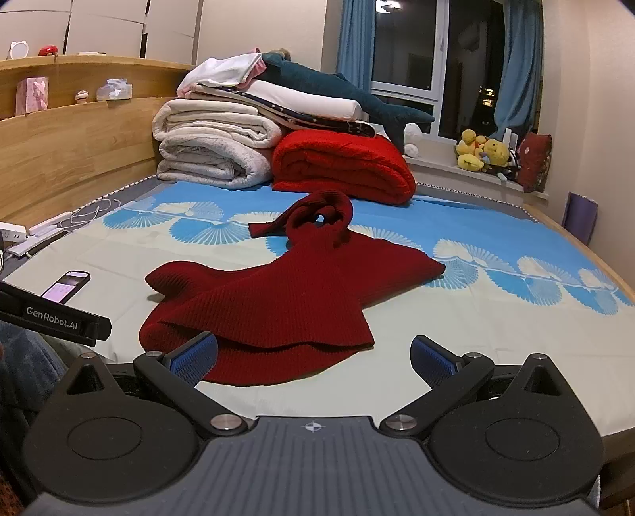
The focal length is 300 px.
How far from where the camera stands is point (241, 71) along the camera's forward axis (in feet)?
3.71

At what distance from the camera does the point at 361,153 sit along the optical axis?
110.5 cm

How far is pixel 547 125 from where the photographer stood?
1363 mm

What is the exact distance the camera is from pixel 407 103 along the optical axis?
7.180ft

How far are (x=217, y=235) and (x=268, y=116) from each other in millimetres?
719

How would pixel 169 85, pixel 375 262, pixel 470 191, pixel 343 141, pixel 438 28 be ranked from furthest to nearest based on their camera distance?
1. pixel 438 28
2. pixel 470 191
3. pixel 169 85
4. pixel 343 141
5. pixel 375 262

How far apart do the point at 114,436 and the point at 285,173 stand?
1257 mm

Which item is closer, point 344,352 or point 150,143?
point 344,352

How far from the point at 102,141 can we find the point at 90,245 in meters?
0.58

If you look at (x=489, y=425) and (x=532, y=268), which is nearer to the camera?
(x=489, y=425)

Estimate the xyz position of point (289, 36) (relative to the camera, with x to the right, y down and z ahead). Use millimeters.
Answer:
(-157, -1420, 1417)

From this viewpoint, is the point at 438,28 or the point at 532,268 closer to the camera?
the point at 532,268

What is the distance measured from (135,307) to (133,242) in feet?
1.05

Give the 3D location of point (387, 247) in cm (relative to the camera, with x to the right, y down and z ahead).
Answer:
(18.6, -4.9, 74.4)

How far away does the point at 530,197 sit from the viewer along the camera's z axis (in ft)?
4.90

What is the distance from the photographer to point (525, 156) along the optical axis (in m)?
1.47

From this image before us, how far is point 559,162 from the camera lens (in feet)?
4.25

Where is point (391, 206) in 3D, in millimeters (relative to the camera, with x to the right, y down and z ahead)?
(320, -246, 1181)

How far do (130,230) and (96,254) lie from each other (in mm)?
163

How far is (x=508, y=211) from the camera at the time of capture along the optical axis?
1.38 m

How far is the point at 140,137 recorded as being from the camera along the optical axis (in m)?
1.16

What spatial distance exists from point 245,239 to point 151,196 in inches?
23.91

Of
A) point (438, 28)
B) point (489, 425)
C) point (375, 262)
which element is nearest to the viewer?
point (489, 425)
